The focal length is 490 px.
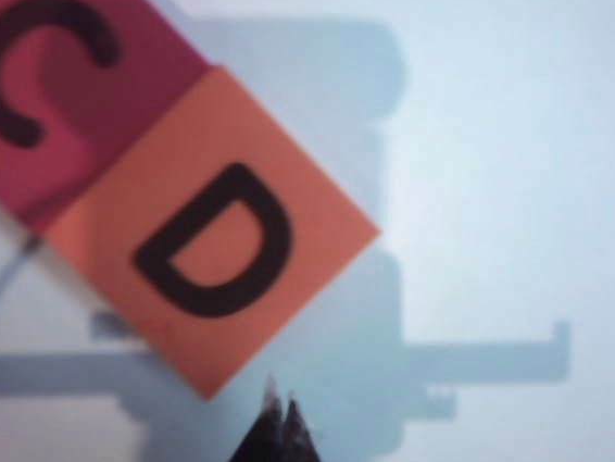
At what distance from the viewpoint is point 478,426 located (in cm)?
16.0

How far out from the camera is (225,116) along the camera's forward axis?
110 mm

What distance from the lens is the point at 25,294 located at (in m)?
0.156

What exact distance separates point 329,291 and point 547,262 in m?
0.071

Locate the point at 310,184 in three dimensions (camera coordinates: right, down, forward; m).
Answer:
(0.001, -0.011, 0.112)

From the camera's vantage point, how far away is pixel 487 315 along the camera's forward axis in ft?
0.518

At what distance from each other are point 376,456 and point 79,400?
9.5 centimetres

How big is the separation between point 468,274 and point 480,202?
23 mm

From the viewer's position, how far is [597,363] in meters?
0.159

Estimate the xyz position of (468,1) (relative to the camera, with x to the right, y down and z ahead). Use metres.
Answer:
(0.050, -0.072, 0.152)

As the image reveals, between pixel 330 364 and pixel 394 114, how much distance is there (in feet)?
0.269

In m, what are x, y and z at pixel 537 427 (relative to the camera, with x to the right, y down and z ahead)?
(0.075, 0.064, 0.160)

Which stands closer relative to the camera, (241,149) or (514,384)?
(241,149)

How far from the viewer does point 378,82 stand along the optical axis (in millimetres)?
153

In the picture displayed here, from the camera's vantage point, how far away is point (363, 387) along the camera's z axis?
0.522ft

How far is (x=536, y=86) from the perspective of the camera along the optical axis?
15.3 centimetres

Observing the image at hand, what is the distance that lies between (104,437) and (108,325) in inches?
1.39

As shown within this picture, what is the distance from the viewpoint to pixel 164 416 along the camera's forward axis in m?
0.159

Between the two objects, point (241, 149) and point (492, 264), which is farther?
point (492, 264)

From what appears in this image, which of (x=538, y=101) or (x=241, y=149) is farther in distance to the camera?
(x=538, y=101)

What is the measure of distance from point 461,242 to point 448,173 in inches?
0.89
